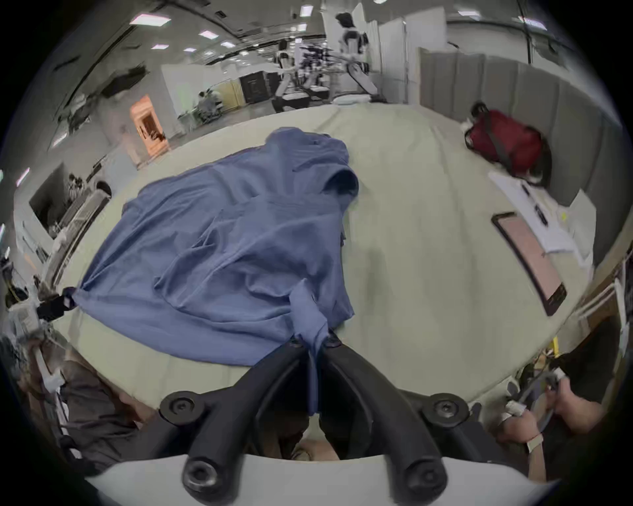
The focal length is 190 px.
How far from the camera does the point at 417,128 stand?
0.42m

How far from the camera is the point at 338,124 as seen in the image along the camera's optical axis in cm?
47.3

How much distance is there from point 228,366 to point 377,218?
0.21 meters

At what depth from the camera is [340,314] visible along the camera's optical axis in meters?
0.14

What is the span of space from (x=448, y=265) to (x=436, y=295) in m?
0.04

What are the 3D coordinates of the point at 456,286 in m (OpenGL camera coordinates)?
(0.133, -0.032, -0.145)

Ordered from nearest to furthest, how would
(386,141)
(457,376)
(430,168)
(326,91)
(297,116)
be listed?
1. (457,376)
2. (430,168)
3. (386,141)
4. (297,116)
5. (326,91)

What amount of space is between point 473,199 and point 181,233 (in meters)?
0.43

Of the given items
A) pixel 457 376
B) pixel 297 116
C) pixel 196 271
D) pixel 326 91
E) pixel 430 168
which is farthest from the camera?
pixel 326 91

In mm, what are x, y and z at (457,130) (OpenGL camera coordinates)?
(486, 423, -428)

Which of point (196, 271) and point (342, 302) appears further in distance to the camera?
point (196, 271)

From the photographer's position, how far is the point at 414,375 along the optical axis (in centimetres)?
10.9

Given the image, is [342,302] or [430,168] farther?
[430,168]

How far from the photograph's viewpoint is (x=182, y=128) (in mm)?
4390

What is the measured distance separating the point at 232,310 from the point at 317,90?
4.94m

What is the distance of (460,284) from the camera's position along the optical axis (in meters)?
0.14

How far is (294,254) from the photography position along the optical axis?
156 millimetres

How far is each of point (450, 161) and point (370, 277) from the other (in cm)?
32.6

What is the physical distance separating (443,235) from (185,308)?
10.98 inches

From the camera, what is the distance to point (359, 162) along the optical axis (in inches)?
11.60

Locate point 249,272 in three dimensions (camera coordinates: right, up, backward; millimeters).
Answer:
(-62, -18, -166)

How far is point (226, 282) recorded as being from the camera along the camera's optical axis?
0.16m

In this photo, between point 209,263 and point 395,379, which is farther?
point 209,263
